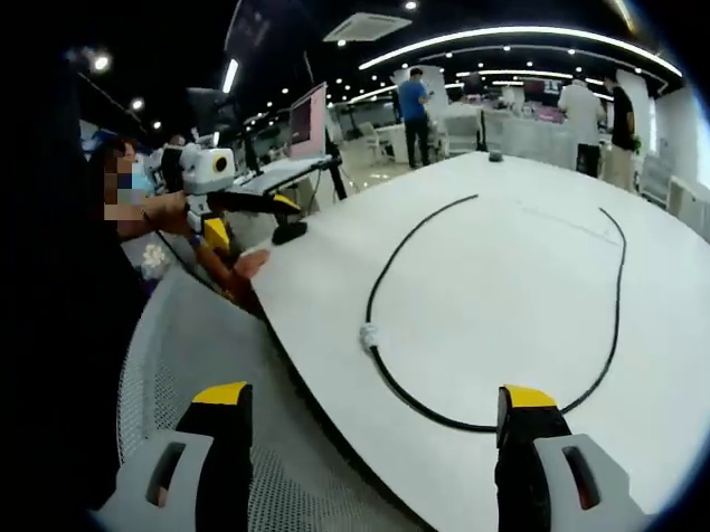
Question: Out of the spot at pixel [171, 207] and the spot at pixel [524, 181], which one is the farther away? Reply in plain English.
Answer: The spot at pixel [524, 181], it's more distant.

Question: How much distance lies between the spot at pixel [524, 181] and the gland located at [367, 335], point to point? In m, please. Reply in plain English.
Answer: The distance is about 0.749 meters.

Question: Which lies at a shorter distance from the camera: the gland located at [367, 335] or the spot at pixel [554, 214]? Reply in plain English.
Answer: Going with the gland located at [367, 335].

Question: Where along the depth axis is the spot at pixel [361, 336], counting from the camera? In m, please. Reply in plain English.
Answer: About 0.305 meters.

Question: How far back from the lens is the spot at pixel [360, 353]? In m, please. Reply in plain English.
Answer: That's 0.283 meters.

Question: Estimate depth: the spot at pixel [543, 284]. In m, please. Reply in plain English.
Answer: Approximately 0.268 meters.

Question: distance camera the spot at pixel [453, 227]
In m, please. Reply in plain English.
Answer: Around 0.478 meters.

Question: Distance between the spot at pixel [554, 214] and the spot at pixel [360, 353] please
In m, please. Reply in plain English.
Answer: Roughly 0.541 meters.

